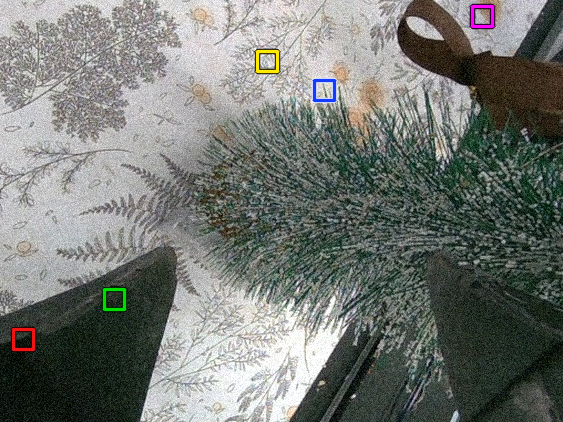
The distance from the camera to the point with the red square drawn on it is 0.073 metres.
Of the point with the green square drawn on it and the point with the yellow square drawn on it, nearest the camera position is the point with the green square drawn on it.
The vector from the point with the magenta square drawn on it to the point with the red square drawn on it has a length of 0.553 metres.
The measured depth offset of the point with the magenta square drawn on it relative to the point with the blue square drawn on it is 0.096 metres.
